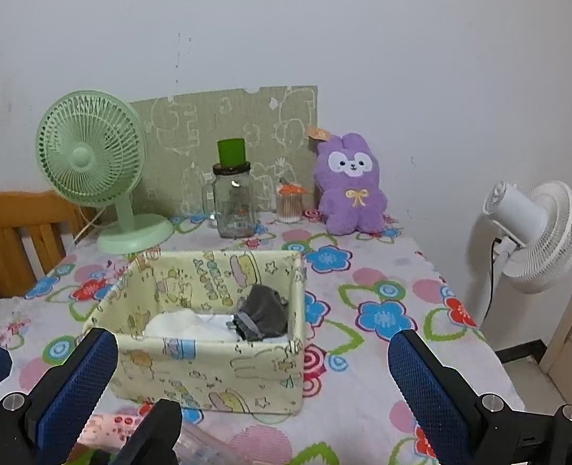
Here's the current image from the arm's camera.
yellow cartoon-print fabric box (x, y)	[212, 378]
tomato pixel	not in frame
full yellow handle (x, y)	full yellow handle not found
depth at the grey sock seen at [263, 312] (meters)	0.345
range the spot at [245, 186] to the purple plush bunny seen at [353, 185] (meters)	0.205
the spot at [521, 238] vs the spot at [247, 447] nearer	spot at [247, 447]
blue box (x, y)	not in frame
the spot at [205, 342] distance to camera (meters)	0.235
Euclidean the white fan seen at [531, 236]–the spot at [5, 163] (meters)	1.355
